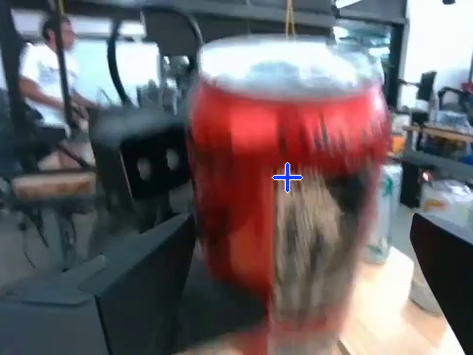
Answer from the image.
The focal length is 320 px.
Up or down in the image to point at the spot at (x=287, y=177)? Up, in the image.
